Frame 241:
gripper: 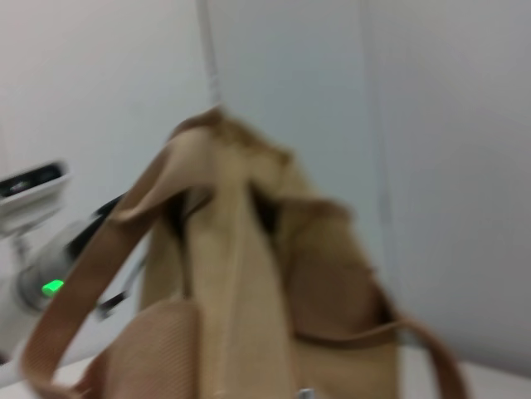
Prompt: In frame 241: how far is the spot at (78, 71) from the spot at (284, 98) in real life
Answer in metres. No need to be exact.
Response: 0.36

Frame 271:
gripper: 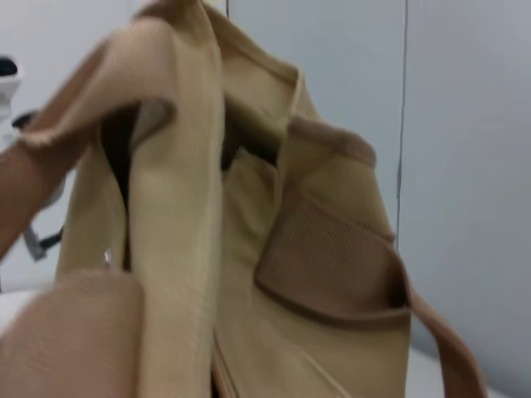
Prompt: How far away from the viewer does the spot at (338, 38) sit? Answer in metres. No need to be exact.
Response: 0.73

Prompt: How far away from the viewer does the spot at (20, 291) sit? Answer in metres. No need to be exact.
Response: 0.77

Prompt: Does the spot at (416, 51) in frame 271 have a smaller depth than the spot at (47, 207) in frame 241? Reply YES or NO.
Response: NO

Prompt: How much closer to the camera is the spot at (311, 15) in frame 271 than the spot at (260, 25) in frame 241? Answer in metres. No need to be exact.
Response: 0.13

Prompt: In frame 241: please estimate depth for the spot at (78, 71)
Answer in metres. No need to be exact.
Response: 0.88

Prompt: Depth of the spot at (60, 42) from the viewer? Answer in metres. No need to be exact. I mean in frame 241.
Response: 0.86

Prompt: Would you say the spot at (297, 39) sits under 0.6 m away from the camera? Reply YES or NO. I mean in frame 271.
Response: NO

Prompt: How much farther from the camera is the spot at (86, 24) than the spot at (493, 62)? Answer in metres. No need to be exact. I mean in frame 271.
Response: 0.24

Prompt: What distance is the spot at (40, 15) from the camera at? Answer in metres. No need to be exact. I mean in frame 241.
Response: 0.85

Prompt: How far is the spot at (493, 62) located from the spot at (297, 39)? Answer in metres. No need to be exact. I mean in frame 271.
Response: 0.33

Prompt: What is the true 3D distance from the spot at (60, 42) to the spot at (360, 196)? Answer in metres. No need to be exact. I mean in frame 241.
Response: 0.57

